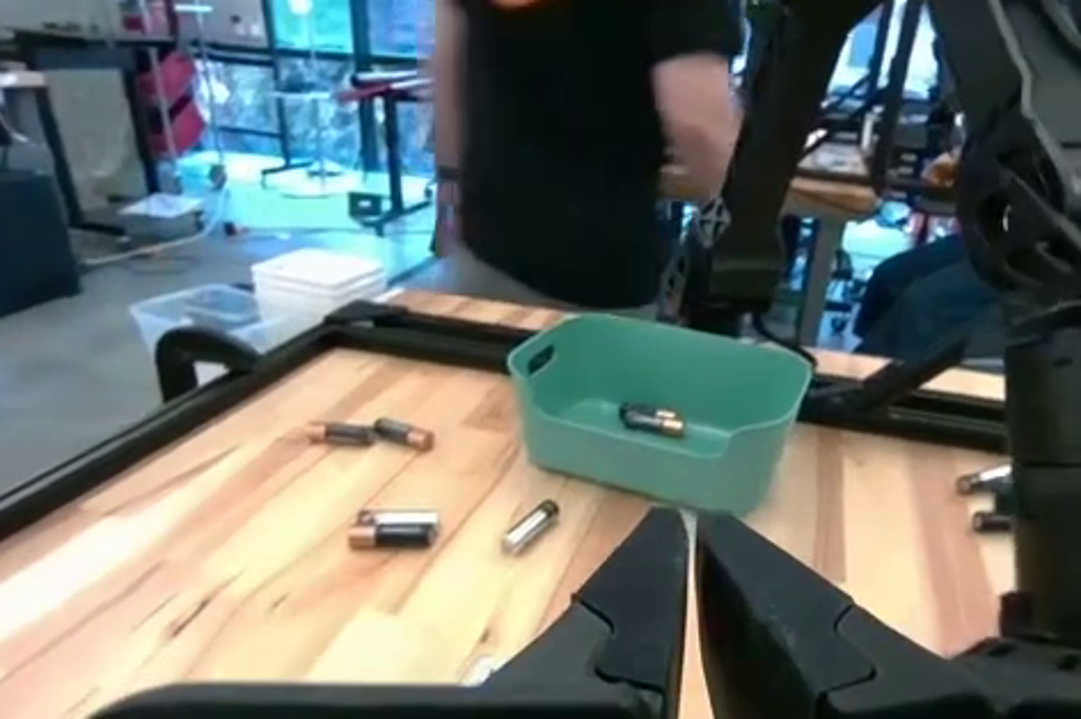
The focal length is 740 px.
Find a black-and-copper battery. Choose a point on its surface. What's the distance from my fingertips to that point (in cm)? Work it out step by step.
Where the fingertips would meet: at (694, 549), depth ≈ 11.0 cm
Black-and-copper battery: at (385, 527), depth ≈ 45.2 cm
Ahead = object depth - fingertip depth = 45.2 - 11.0 = 34.2 cm
Right of the fingertips ≈ -15.6 cm
Down from the fingertips ≈ 4.7 cm
Distance = sqrt(ahead^2 + right^2 + down^2) = sqrt(34.2^2 + (-15.6)^2 + 4.7^2) = 37.9 cm
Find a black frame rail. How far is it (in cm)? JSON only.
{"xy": [947, 420], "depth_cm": 63.1}
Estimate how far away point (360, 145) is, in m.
4.550
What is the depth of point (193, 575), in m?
0.418
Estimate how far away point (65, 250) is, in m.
3.026
